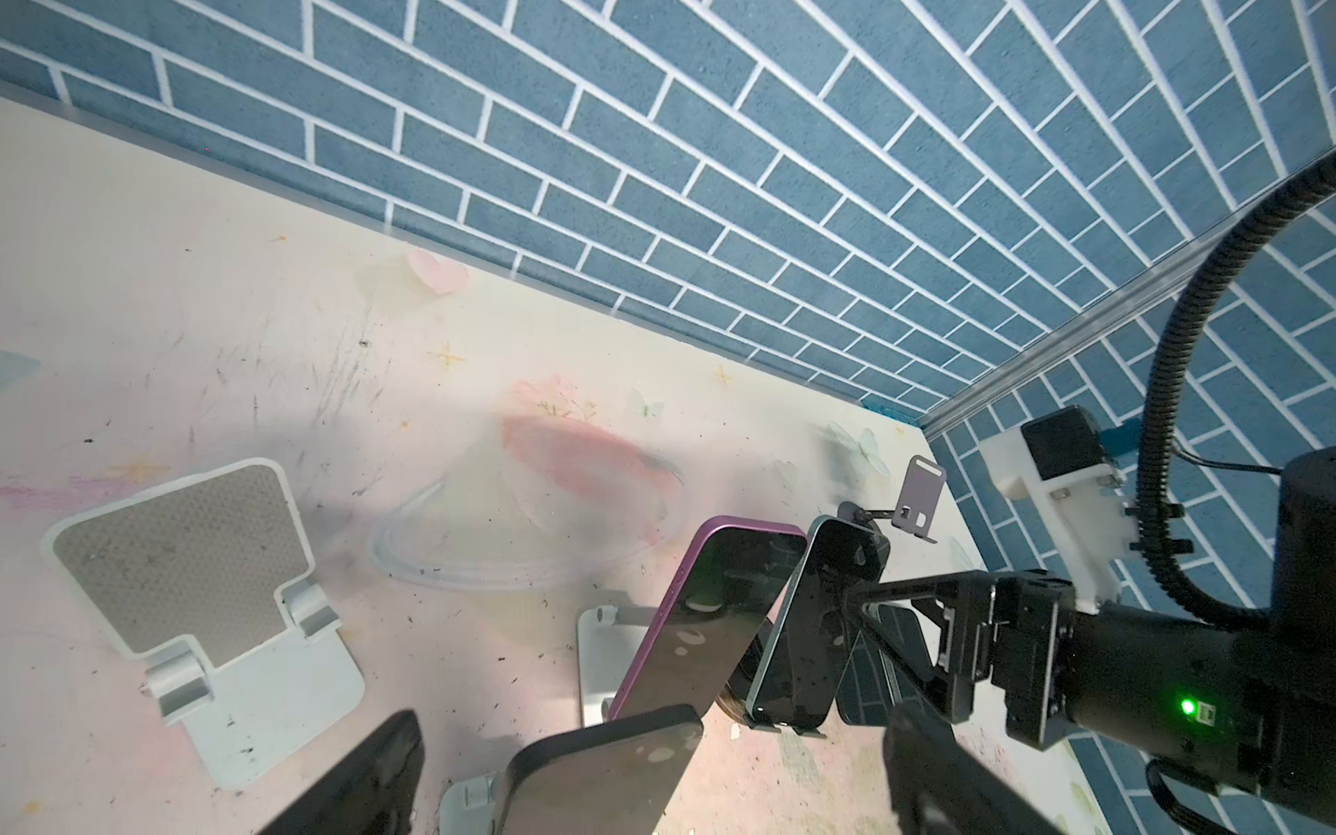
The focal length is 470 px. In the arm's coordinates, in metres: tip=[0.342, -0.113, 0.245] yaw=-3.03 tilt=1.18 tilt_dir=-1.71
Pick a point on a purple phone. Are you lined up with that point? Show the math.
Purple phone: pixel (744, 554)
Spot straight below the gripper: (543, 748)
Offset right in the picture ≈ 0.096 m
Offset up in the picture ≈ 0.084 m
Picture right, in the arm's axes = (cos(yaw), sin(yaw)) = (cos(-3.03), sin(-3.03)) = (-0.994, -0.111)
Picture up, in the arm's axes = (-sin(yaw), cos(yaw)) = (0.111, -0.994)
Move = offset right × picture right + offset up × picture up = 0.096 × (-0.994, -0.111) + 0.084 × (0.111, -0.994) = (-0.086, -0.094) m
Goal = tip + move = (0.342, -0.113) + (-0.086, -0.094) = (0.256, -0.207) m
Distance to move = √((-0.086)² + (-0.094)²) = 0.127 m
Lined up (within 0.02 m)? 0.127 ≥ 0.02, so no
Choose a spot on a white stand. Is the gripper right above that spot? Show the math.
White stand: pixel (609, 627)
Spot straight below the gripper: (543, 748)
Offset right in the picture ≈ 0.097 m
Offset up in the picture ≈ 0.091 m
Picture right, in the arm's axes = (cos(yaw), sin(yaw)) = (cos(-3.03), sin(-3.03)) = (-0.994, -0.111)
Picture up, in the arm's axes = (-sin(yaw), cos(yaw)) = (0.111, -0.994)
Move = offset right × picture right + offset up × picture up = 0.097 × (-0.994, -0.111) + 0.091 × (0.111, -0.994) = (-0.086, -0.101) m
Goal = tip + move = (0.342, -0.113) + (-0.086, -0.101) = (0.256, -0.214) m
Distance to move = √((-0.086)² + (-0.101)²) = 0.133 m
Lined up (within 0.02 m)? 0.133 ≥ 0.02, so no
